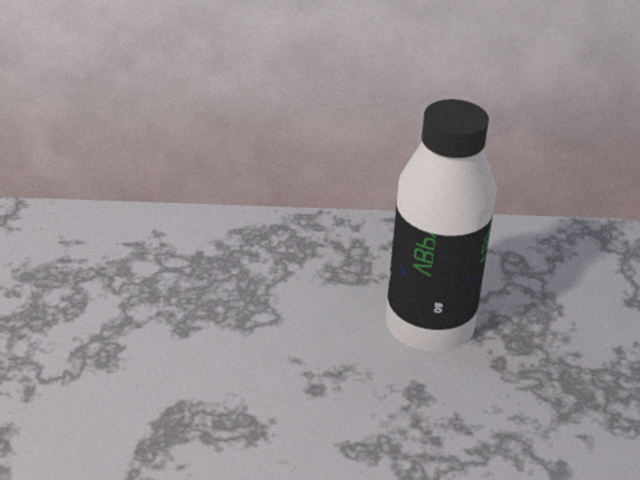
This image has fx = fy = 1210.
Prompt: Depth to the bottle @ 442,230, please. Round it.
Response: 22 inches

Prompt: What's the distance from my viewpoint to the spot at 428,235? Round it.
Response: 23 inches

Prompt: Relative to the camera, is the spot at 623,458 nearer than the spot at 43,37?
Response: Yes

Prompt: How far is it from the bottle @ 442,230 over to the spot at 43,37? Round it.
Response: 12 inches

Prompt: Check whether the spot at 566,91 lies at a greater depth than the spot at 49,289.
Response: Yes

